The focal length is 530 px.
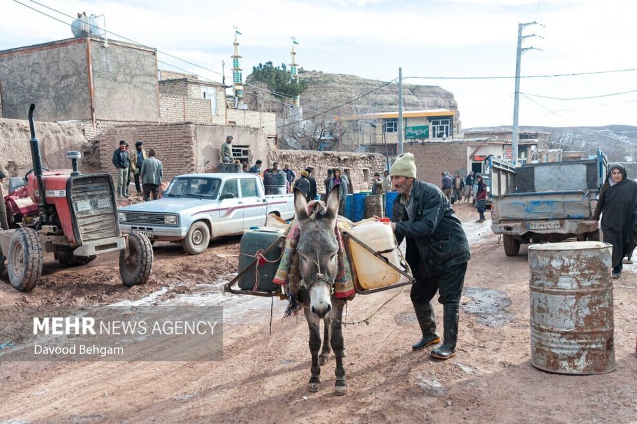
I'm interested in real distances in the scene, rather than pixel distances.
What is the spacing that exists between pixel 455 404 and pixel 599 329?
1505mm

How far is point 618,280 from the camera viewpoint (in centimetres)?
870

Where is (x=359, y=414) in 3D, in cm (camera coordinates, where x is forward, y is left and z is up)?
(431, -33, -164)

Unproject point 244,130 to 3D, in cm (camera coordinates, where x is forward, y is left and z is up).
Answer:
(2089, 288, 319)

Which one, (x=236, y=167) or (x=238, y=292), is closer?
(x=238, y=292)

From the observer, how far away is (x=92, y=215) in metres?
8.69

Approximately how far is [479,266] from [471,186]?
19.0 meters

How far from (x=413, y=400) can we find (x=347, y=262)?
1.28 metres

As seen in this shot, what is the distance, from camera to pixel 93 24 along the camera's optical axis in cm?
2127

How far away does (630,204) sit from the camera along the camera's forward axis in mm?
8648

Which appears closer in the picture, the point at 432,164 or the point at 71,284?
the point at 71,284

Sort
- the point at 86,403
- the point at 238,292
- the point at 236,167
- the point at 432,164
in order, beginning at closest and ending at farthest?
the point at 86,403
the point at 238,292
the point at 236,167
the point at 432,164

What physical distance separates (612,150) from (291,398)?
79460mm

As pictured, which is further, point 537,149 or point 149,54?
point 537,149

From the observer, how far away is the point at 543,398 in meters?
4.45

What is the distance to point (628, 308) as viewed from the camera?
702 centimetres

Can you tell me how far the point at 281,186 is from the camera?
55.2 feet

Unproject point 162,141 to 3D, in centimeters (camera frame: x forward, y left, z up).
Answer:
(1847, 540, 243)

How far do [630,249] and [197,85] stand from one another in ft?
112

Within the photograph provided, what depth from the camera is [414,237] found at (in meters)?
5.20

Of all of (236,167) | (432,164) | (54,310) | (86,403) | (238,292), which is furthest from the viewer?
(432,164)

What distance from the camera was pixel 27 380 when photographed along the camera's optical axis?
5.27m

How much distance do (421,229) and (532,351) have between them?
1.58 meters
